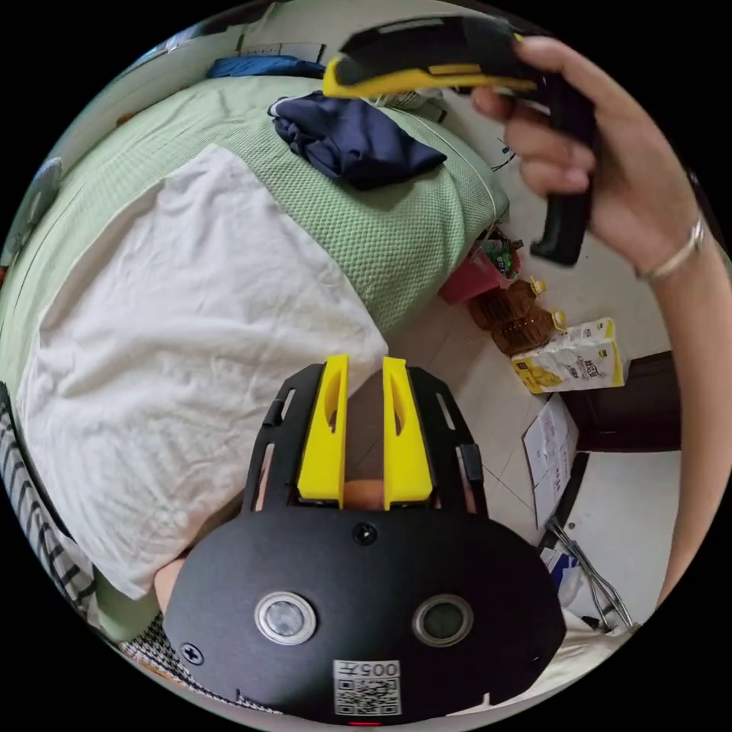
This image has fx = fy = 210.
The point at (209, 393) has a depth from the camera of 15.8 cm.
From the viewpoint of this photo, the point at (385, 317) is 28.2 cm away.
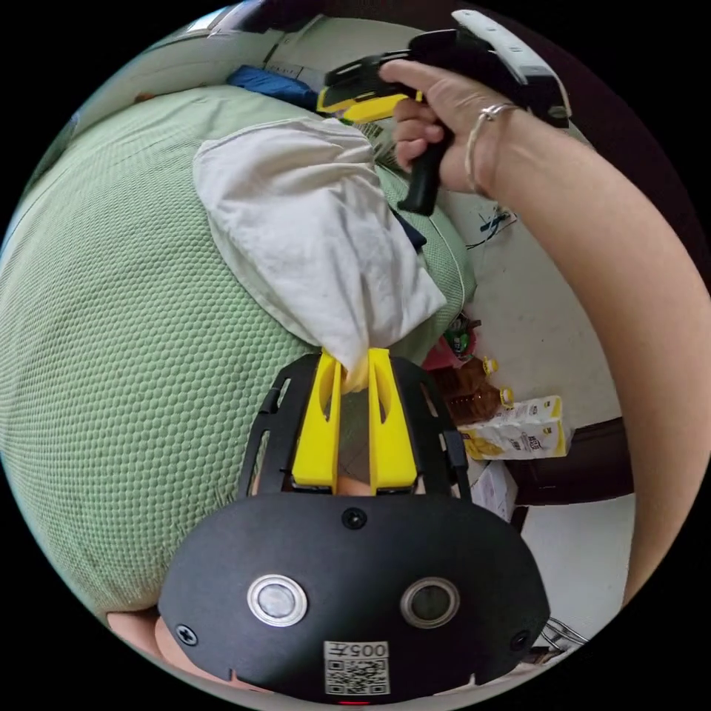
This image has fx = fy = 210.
The point at (182, 389) has a depth from the camera of 13.6 cm.
From the viewpoint of this photo, the point at (516, 357) is 80.4 cm away.
